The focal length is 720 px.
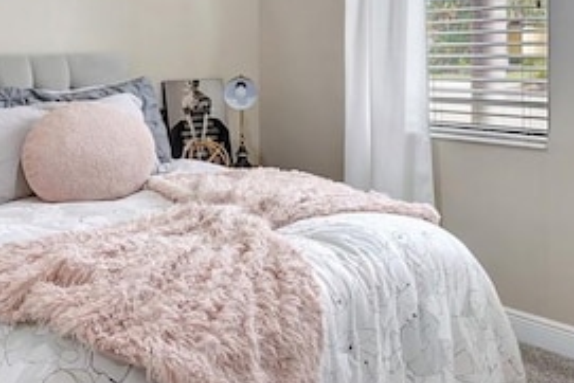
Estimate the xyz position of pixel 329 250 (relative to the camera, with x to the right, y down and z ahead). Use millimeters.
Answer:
(102, 138, 1788)

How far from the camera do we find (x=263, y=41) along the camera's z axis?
3.97 meters

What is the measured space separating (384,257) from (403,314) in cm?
14

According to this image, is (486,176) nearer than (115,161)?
No

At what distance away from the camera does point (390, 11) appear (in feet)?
10.3

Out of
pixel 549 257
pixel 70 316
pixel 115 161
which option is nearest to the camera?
pixel 70 316

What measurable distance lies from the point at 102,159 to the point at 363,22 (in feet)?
4.78

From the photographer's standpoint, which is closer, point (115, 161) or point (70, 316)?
point (70, 316)

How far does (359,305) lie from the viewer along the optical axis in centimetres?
168

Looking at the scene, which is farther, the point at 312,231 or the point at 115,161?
the point at 115,161

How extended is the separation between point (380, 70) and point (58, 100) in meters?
1.41

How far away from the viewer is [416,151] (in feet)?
10.4

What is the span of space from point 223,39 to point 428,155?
1.36 metres

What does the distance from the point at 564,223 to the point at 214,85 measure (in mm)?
1775

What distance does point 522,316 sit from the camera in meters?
3.04

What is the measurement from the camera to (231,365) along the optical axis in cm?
138

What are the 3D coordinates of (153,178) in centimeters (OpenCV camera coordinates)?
(-48, -5, 258)

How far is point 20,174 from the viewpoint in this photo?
2.42m

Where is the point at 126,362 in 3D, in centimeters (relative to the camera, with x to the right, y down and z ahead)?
(-28, 29, 129)

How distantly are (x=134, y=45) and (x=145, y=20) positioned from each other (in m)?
0.14

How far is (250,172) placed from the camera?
2.63m

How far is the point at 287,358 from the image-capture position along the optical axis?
1.48 meters

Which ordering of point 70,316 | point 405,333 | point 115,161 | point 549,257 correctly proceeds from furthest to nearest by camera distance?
point 549,257
point 115,161
point 405,333
point 70,316
